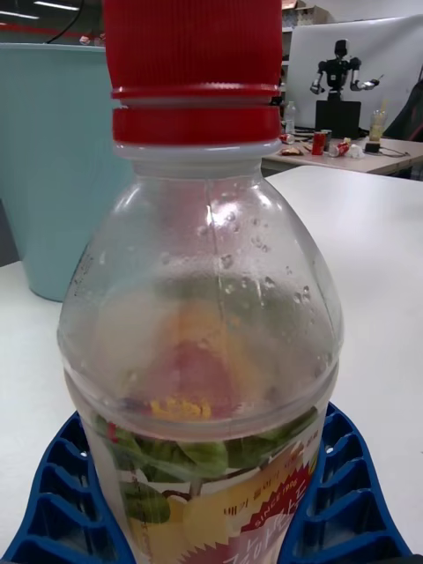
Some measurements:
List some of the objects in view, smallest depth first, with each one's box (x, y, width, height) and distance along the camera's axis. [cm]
1. teal trash bin: [0, 44, 131, 257], 28.9 cm
2. black monitor: [315, 100, 46, 39], 210.9 cm
3. cardboard box: [282, 1, 48, 26], 593.4 cm

